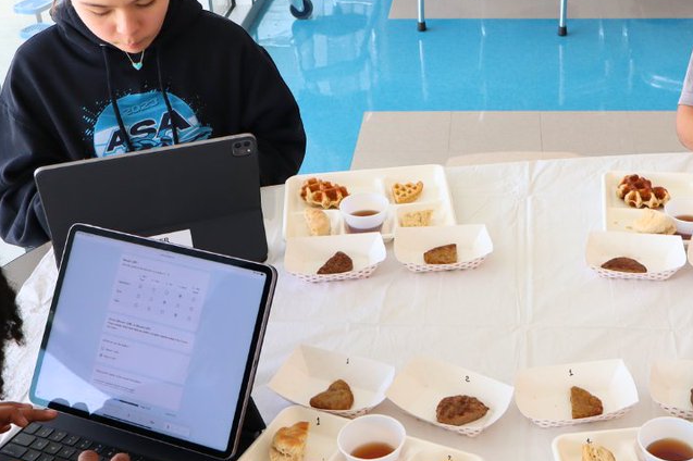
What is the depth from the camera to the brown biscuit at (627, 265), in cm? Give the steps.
Opposite edges: (601, 264), (646, 268)
True size across the view ≈ 7.4 cm
Size in the image = √((646 - 601)² + (268 - 264)²) = 45 px
Focal length ≈ 980 px
Depth = focal length × true size / size in the image = 980 × 7.4 / 45 = 161.2 cm
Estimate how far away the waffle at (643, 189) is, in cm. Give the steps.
Opposite edges: (619, 181), (664, 207)
True size across the view ≈ 9.6 cm
Size in the image = √((664 - 619)² + (207 - 181)²) = 52 px
Depth = focal length × true size / size in the image = 980 × 9.6 / 52 = 180.9 cm
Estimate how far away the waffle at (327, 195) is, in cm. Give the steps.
Opposite edges: (301, 183), (348, 195)
True size across the view ≈ 9.0 cm
Size in the image = √((348 - 301)² + (195 - 183)²) = 49 px
Depth = focal length × true size / size in the image = 980 × 9.0 / 49 = 180.0 cm
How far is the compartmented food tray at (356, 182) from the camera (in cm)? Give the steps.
Opposite edges: (282, 213), (452, 199)
True size across the view ≈ 32.2 cm
Size in the image = √((452 - 282)² + (213 - 199)²) = 171 px
Depth = focal length × true size / size in the image = 980 × 32.2 / 171 = 184.5 cm
